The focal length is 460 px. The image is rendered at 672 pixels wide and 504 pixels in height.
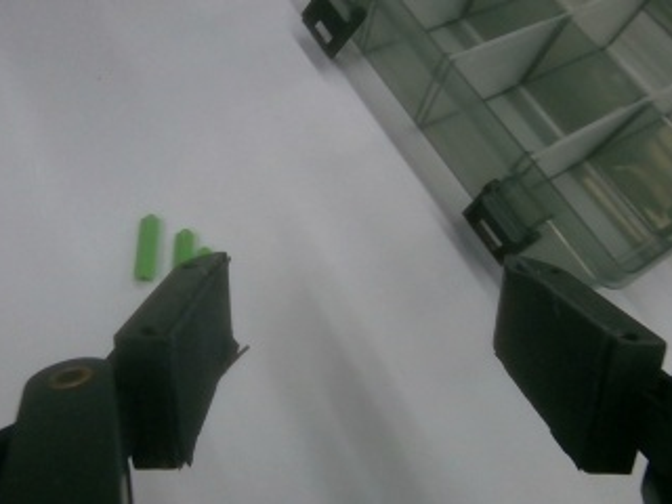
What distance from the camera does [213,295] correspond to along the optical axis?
0.087 meters

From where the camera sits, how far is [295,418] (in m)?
0.153

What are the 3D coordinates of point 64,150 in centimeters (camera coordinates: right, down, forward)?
(-10.8, -4.1, 17.8)

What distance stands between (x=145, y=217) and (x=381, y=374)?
10.4cm

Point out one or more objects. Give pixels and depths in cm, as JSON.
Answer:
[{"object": "pegs", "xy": [148, 248], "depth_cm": 16.3}]

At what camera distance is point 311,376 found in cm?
15.9

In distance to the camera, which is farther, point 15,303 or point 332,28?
point 332,28

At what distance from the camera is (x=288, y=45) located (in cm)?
21.4

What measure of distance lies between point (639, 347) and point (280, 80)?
0.590ft

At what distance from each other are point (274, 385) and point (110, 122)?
0.413 feet

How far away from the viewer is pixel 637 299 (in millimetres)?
190

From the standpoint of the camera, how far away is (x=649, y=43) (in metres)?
0.230

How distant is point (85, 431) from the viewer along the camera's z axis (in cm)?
5.4

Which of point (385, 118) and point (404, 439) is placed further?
point (385, 118)

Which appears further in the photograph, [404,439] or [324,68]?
[324,68]

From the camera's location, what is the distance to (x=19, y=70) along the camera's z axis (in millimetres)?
188

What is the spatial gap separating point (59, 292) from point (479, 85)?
0.187 metres

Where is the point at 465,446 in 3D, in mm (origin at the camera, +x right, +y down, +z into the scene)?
(44, 67, 158)
